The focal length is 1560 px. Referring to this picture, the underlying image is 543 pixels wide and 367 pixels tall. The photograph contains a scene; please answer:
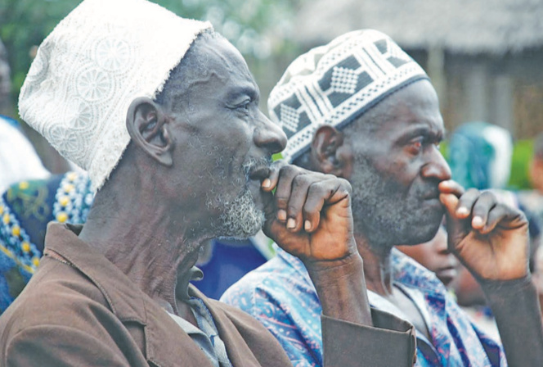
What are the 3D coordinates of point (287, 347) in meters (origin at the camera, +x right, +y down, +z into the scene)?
(0.06, 0.66, 6.24)

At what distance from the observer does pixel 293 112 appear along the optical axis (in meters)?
7.58

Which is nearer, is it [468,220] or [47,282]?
[47,282]

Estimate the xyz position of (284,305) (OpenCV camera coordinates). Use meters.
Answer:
(0.06, 0.51, 6.45)

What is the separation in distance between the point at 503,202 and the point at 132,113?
120 inches

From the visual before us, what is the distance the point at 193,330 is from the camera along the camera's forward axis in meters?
4.96

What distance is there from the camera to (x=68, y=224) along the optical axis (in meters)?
5.11

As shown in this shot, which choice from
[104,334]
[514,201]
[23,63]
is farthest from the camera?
[23,63]

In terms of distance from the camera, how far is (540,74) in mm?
36562

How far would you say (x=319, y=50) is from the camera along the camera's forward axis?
7.70 metres

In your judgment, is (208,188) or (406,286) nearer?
(208,188)

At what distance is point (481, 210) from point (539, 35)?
2732 centimetres

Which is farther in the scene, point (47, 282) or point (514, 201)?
point (514, 201)

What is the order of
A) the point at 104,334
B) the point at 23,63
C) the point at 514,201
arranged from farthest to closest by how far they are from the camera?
the point at 23,63, the point at 514,201, the point at 104,334

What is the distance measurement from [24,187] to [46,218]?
0.75ft

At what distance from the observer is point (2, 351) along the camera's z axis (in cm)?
426

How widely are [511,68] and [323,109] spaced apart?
30500mm

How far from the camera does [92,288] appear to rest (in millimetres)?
4586

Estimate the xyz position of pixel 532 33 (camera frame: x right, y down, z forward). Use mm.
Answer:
(5733, -3275, 34250)

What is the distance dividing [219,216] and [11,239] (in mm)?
2546

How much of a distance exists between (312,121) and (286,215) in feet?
5.81

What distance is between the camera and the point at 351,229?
5832mm

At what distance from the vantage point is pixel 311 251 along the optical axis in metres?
5.84
